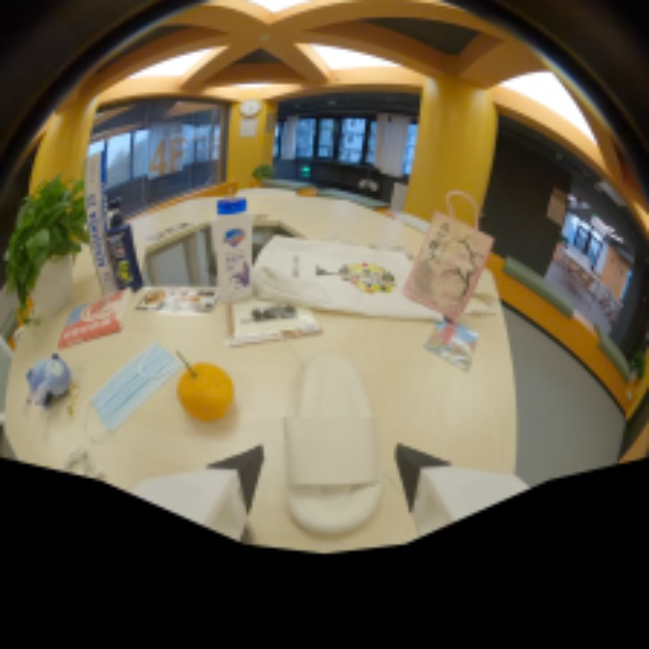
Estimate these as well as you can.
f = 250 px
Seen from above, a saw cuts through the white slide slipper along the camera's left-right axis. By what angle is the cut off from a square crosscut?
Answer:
7°.
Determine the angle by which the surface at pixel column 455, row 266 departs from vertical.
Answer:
22°.
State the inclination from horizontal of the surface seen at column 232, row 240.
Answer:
86°.
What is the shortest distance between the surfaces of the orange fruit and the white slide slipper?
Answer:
7.1 cm.
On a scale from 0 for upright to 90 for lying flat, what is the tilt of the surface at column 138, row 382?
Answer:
90°.
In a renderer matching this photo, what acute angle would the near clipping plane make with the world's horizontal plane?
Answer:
51°.
